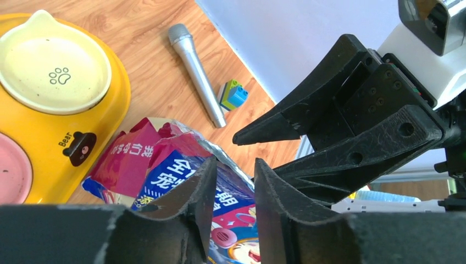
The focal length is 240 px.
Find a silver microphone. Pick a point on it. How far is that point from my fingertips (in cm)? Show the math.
Where the fingertips would meet: at (235, 162), depth ≈ 14.9 cm
Silver microphone: at (180, 37), depth ≈ 47.7 cm
Ahead = object depth - fingertip depth = 47.7 - 14.9 = 32.8 cm
Right of the fingertips ≈ -11.3 cm
Down from the fingertips ≈ -21.3 cm
Distance = √(ahead² + right² + down²) = √(32.8² + (-11.3)² + (-21.3)²) = 40.7 cm
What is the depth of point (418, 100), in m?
0.14
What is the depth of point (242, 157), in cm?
58.0
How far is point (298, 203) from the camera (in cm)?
8.0
